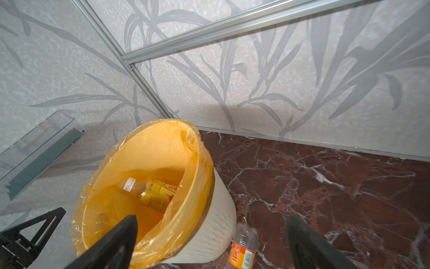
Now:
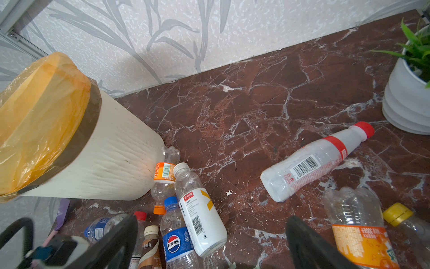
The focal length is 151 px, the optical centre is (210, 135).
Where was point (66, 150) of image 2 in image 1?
[185, 239]
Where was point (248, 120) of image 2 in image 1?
[353, 236]
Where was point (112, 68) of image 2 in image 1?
[195, 107]
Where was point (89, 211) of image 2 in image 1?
hidden
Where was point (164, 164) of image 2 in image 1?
[246, 251]
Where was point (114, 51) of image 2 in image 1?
[205, 97]
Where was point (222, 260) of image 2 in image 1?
out of view
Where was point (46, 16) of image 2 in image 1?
[163, 60]
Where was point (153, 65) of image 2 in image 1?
[235, 117]
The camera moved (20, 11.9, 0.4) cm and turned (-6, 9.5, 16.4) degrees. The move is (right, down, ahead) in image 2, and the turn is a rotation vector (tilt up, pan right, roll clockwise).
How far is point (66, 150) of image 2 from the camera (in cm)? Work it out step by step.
Match in image 1: (185, 239)
Lens distortion: small, but non-square pixels can throw off triangulation
Estimated depth ≈ 25.1 cm
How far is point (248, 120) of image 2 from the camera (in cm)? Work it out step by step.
Match in image 1: (353, 236)
Lens distortion: small, but non-square pixels can throw off triangulation
Estimated depth ≈ 40.1 cm
